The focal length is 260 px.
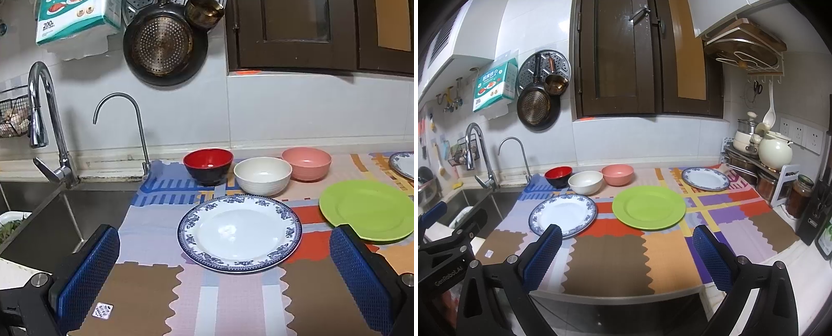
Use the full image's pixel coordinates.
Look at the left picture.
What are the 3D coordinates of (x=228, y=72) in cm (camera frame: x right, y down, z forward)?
(5.5, -25.4, 64.1)

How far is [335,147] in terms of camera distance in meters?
0.684

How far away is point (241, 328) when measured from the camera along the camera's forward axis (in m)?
0.269

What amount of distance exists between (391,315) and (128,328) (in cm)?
32.1

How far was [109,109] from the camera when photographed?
709mm

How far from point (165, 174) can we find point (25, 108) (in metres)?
0.563

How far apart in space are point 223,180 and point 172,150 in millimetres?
198

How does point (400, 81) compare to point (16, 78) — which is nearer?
point (400, 81)

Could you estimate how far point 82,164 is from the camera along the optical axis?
78.1 cm

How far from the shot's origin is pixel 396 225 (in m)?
0.374

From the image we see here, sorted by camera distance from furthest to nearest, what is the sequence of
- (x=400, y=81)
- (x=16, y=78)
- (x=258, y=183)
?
1. (x=16, y=78)
2. (x=400, y=81)
3. (x=258, y=183)

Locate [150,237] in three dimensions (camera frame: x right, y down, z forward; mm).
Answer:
(-106, 131, 459)

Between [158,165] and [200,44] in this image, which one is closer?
[200,44]

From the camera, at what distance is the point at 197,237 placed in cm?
43.6

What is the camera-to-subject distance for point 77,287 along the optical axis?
7.3cm

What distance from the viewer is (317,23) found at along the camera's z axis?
57.7cm

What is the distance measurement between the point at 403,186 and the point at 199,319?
561mm
